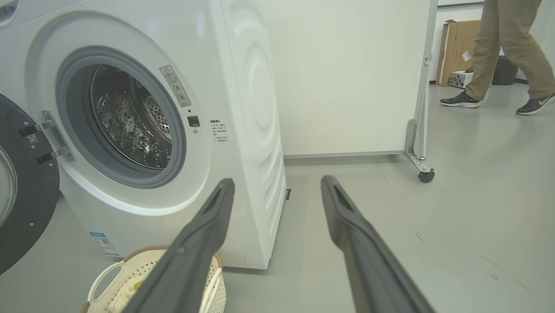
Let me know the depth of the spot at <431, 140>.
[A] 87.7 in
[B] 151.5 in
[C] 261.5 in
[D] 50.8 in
D

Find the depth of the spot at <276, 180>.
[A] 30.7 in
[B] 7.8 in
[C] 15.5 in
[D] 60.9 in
A

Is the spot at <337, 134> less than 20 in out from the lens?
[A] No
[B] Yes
A

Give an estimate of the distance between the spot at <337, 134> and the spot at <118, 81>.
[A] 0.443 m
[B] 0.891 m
B

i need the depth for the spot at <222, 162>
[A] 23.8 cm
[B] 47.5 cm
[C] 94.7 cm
B

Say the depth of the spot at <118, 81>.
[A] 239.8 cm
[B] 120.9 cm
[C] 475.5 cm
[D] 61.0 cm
D

